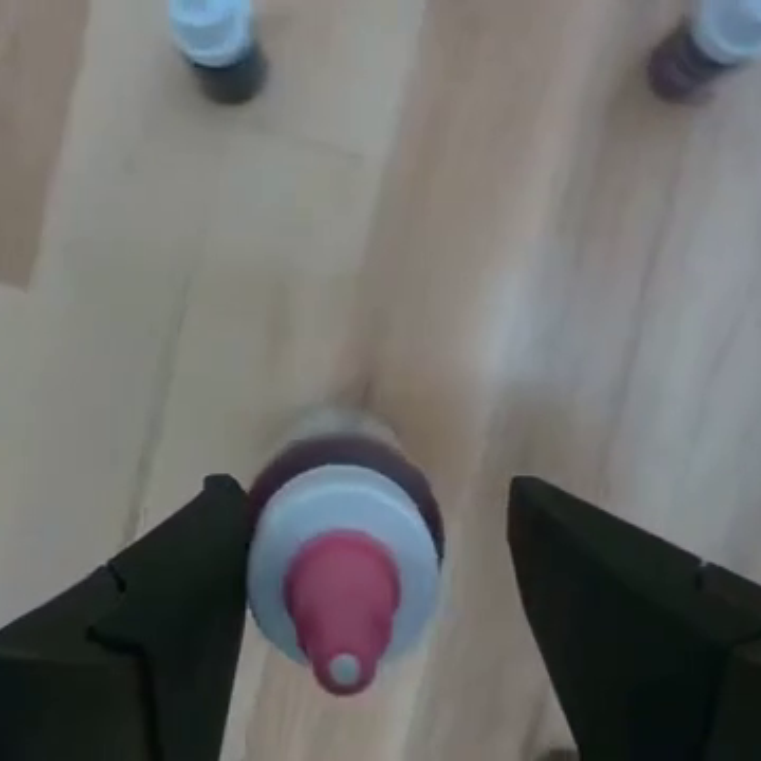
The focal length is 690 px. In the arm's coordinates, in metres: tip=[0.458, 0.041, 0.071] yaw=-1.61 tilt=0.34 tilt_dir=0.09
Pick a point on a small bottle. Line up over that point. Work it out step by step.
Small bottle: pixel (732, 32)
Where the gripper would land: (381, 502)
Offset right in the picture ≈ 0.078 m
Offset up in the picture ≈ 0.095 m
Picture right, in the arm's axes = (cos(yaw), sin(yaw)) = (cos(-1.61), sin(-1.61)) = (-0.039, -0.999)
Picture up, in the arm's axes = (-sin(yaw), cos(yaw)) = (0.999, -0.039)
Move = offset right · picture right + offset up · picture up = 0.078 · (-0.039, -0.999) + 0.095 · (0.999, -0.039) = (0.092, -0.082) m
New position = tip + move = (0.458, 0.041) + (0.092, -0.082) = (0.550, -0.041) m
Distance to move = √(0.092² + (-0.082)²) = 0.123 m
Lined up to begin with (within 0.02 m)? 0.123 ≥ 0.02, so no
